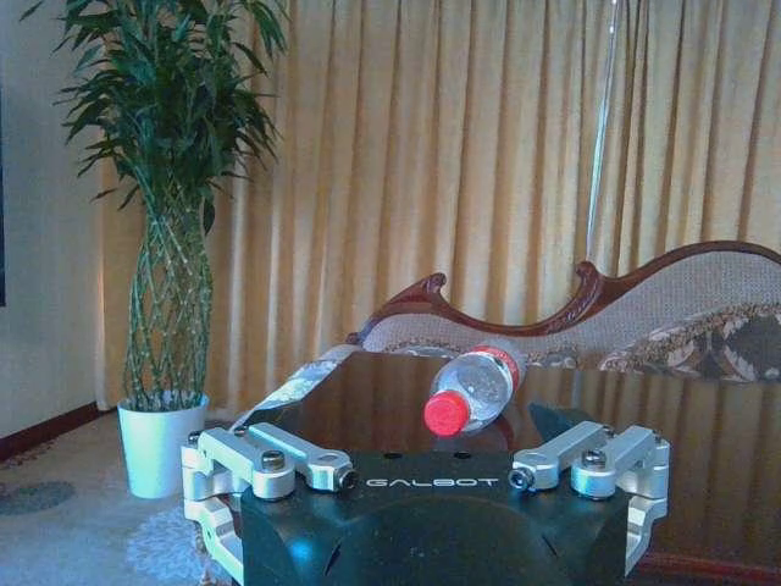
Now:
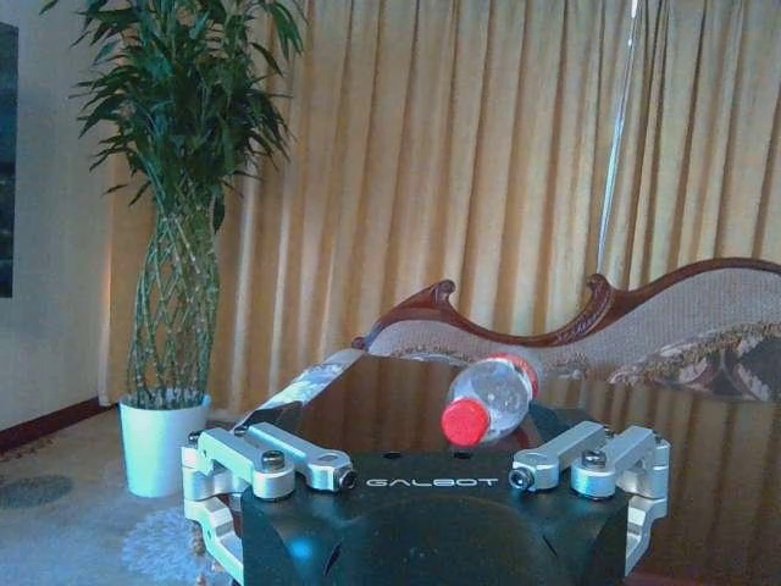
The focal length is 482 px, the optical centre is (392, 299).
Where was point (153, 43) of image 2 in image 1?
[135, 46]
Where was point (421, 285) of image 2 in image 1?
[413, 278]
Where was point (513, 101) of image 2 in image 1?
[497, 93]
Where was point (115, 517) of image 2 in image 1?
[118, 519]
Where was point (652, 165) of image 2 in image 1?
[637, 151]
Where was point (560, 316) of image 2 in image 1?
[551, 305]
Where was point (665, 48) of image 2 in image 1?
[647, 34]
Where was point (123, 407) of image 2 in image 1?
[122, 410]
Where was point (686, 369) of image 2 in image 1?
[674, 352]
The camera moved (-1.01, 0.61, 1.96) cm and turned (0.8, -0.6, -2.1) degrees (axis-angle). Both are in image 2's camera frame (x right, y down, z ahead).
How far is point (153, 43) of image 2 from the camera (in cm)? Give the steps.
Same point in image 1: (135, 46)
Lens distortion: small
With the camera's turn undone = (135, 46) rotated by (-0.8, 0.6, 2.1) degrees = (152, 47)
Shift in y = 47 - 43 = 4 px, too small to triangulate
Depth ~ 159.5 cm
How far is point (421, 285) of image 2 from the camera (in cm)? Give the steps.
Same point in image 1: (413, 278)
Lens distortion: small
With the camera's turn undone = (413, 278) rotated by (-0.8, 0.6, 2.1) degrees = (419, 286)
Shift in x = 419 - 421 = -2 px, too small to triangulate
Depth ~ 232.4 cm
